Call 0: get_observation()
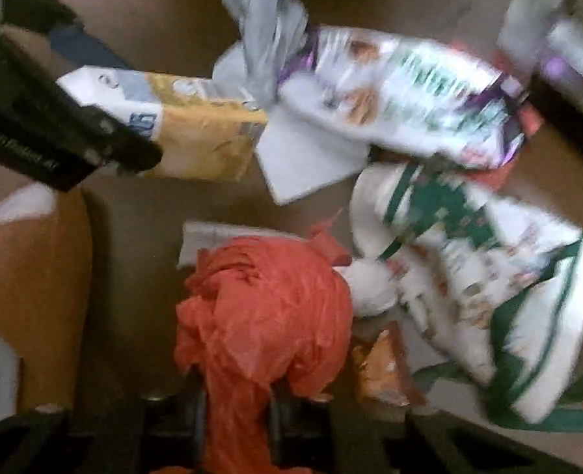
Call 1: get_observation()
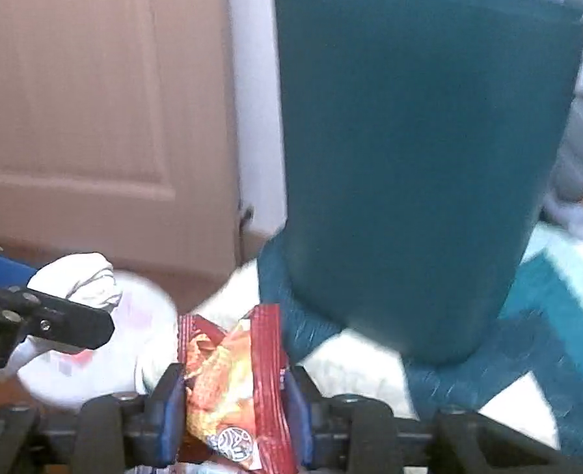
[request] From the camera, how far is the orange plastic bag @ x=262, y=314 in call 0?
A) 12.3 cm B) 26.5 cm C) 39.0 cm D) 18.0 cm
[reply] A)
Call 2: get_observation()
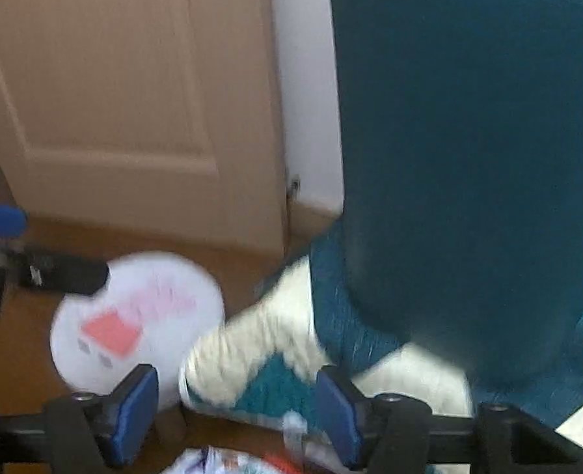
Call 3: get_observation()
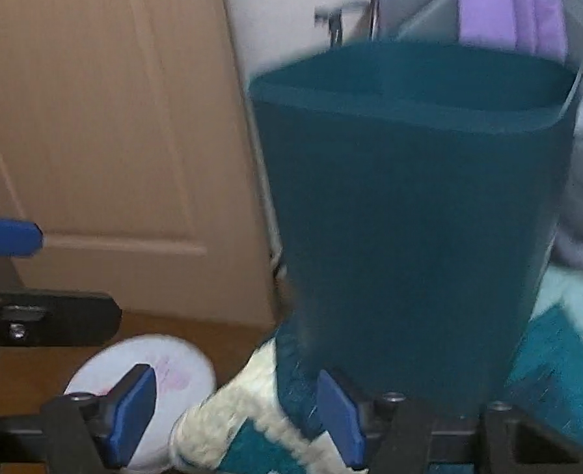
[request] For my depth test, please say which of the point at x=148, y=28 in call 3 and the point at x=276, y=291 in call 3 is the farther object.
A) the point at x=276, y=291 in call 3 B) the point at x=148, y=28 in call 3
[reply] A)
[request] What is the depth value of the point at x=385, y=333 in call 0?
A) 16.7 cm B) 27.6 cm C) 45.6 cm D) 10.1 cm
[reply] B)
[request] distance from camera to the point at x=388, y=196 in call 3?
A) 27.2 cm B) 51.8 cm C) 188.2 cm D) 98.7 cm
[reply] A)
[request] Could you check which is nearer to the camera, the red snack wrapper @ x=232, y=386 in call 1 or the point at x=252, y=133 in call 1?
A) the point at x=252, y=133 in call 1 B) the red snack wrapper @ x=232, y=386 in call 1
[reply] B)
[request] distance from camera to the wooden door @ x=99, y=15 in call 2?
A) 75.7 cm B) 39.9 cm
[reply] A)
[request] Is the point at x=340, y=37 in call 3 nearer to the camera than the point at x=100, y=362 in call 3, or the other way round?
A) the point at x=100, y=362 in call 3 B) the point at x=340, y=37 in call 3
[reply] B)
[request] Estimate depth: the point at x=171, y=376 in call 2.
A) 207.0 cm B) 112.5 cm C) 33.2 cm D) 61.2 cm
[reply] D)
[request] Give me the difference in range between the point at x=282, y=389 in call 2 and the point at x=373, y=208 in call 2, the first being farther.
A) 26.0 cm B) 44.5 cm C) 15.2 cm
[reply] C)
